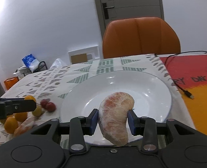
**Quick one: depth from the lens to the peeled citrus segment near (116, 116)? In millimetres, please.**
122

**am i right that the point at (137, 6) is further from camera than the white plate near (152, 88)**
Yes

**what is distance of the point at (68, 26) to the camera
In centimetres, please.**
158.3

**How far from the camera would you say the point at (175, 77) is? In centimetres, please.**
30.6

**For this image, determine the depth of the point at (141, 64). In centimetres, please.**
40.1

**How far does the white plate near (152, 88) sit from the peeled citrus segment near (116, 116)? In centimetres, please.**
14.8

